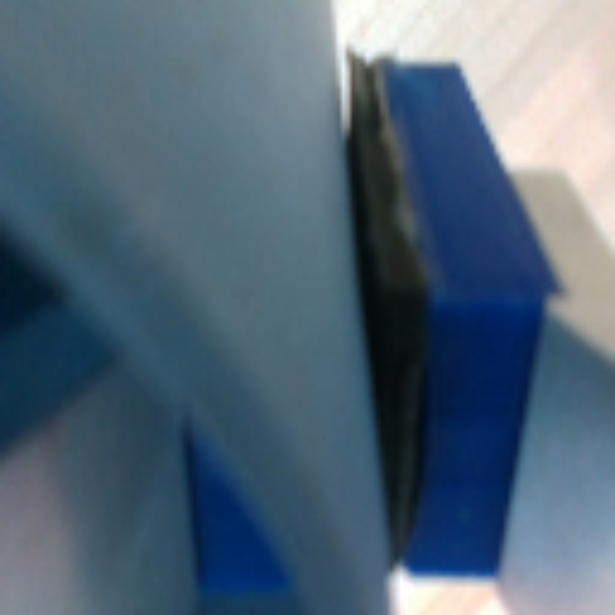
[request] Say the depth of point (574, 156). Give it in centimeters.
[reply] 18.8 cm
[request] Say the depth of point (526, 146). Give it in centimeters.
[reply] 18.5 cm
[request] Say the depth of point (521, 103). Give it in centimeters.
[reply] 17.9 cm
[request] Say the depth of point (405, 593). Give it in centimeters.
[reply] 25.6 cm
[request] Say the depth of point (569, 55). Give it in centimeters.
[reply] 17.5 cm
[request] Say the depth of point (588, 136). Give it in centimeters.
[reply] 18.6 cm
